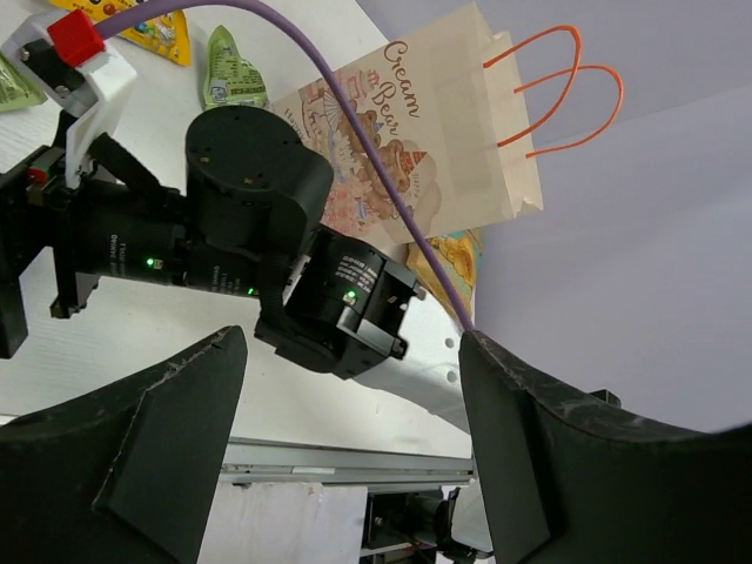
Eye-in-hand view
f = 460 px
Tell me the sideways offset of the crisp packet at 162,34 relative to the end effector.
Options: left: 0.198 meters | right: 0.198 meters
left: 0.198 meters

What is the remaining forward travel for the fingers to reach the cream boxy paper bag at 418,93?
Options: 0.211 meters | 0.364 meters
0.364 meters

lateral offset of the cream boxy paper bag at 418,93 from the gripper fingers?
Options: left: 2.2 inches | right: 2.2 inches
right: 2.2 inches

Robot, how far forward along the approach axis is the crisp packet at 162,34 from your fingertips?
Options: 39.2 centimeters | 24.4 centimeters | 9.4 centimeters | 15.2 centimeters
39.2 centimeters

